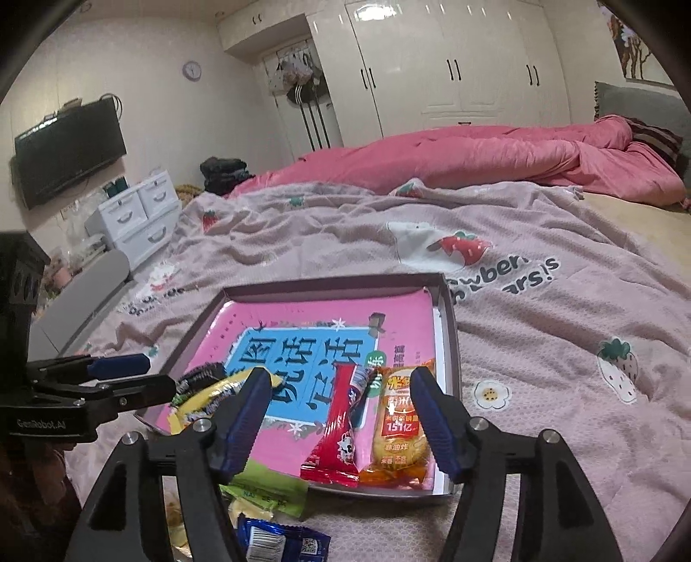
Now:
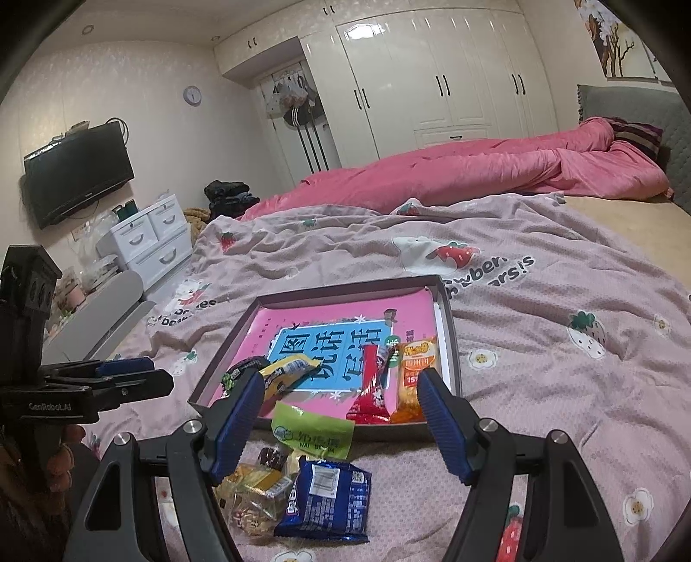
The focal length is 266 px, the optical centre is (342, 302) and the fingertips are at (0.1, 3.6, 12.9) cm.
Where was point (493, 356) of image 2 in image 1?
[506, 392]
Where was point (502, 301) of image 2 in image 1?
[520, 315]
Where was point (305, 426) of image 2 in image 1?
[247, 476]
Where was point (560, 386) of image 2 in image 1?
[587, 445]
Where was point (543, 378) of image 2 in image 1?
[568, 430]
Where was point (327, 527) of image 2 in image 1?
out of view
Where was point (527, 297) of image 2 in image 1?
[551, 313]
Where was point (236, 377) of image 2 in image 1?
[185, 391]
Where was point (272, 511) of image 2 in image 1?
out of view
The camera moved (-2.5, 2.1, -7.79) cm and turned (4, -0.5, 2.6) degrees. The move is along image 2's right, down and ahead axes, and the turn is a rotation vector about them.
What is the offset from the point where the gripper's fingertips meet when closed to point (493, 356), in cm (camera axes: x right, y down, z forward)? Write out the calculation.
Same point in image 1: (506, 392)
Lens distortion: too large to triangulate
Depth by eye: about 25.0 cm
Right of the camera: about 16.4 cm
Down from the camera: about 5.9 cm
From the fingertips = (right, down, depth) - fingertips = (16.4, 5.9, 25.0) - (0.1, 3.6, 12.9) = (16.3, 2.3, 12.1) cm
Would closing now pinch that exact spot? no
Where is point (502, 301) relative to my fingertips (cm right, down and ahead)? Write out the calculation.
Same point in image 1: (520, 315)
Lens distortion: large, but it mostly cancels out here
With the camera's turn undone = (520, 315) rotated by (-4, 0.5, -2.6) degrees = (525, 326)
Shift in y = 326 - 301 = 25 px
Pixels from centre = 326 - 302 = 24 px
Depth = (focal length * move down - pixels from centre * move ahead) / shift = (266 * 2.1 - 24 * (-7.79)) / 25 = (558.6 - (-186.96)) / 25 = 745.56 / 25 = 29.8 cm
Right of the camera: about 20.6 cm
Down from the camera: about -0.1 cm
From the fingertips = (right, down, depth) - fingertips = (20.6, -0.1, 29.8) - (0.1, 3.6, 12.9) = (20.5, -3.7, 16.9) cm
Would closing now pinch that exact spot? no
